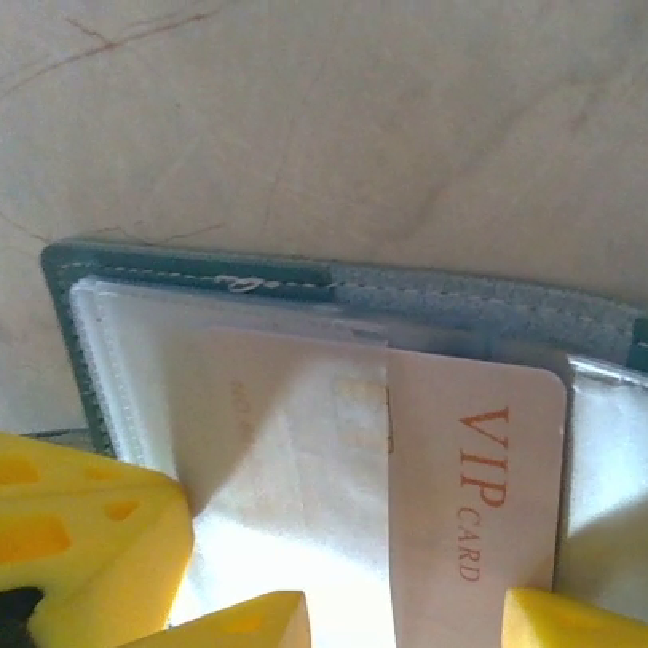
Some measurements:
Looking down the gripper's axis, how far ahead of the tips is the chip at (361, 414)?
0.4 in

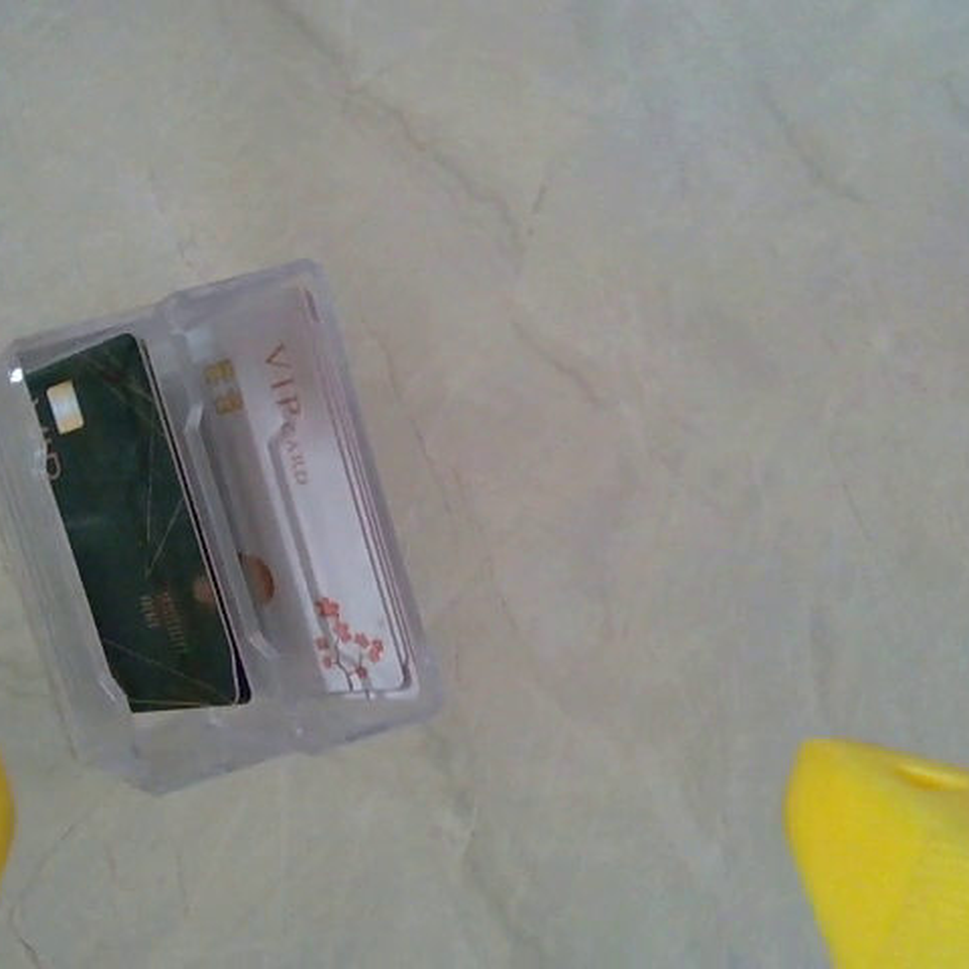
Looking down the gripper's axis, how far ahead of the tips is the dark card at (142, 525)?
3.7 in

